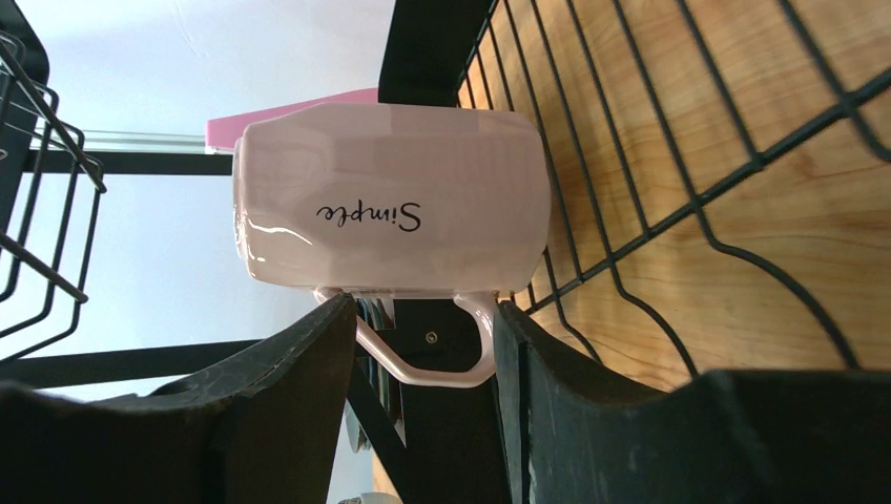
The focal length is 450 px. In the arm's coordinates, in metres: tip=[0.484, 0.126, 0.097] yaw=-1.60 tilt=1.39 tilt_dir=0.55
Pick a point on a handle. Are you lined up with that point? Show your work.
Handle: at (477, 301)
Spot straight below the gripper: (621, 300)
Error right in the image: about -0.027 m
Error up in the image: about -0.001 m
Image right, in the arm's axes = (cos(yaw), sin(yaw)) = (cos(-1.60), sin(-1.60)) = (-0.029, -1.000)
Image up, in the arm's axes = (-sin(yaw), cos(yaw)) = (1.000, -0.029)
Move = error right * image right + error up * image up = -0.027 * (-0.029, -1.000) + (-0.001) * (1.000, -0.029) = (0.000, 0.027) m
New position = tip + move = (0.484, 0.126) + (0.000, 0.027) = (0.484, 0.153) m
Distance to move = sqrt(0.000^2 + 0.027^2) = 0.027 m
Lined up (within 0.02 m)? 0.027 >= 0.02, so no
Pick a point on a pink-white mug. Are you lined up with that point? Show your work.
Pink-white mug: at (394, 193)
Spot straight below the gripper: (621, 300)
Error right in the image: about -0.002 m
Error up in the image: about 0.037 m
Image right, in the arm's axes = (cos(yaw), sin(yaw)) = (cos(-1.60), sin(-1.60)) = (-0.029, -1.000)
Image up, in the arm's axes = (-sin(yaw), cos(yaw)) = (1.000, -0.029)
Move = error right * image right + error up * image up = -0.002 * (-0.029, -1.000) + 0.037 * (1.000, -0.029) = (0.037, 0.001) m
New position = tip + move = (0.484, 0.126) + (0.037, 0.001) = (0.521, 0.127) m
Distance to move = sqrt(0.037^2 + 0.001^2) = 0.037 m
Lined up (within 0.02 m)? 0.037 >= 0.02, so no
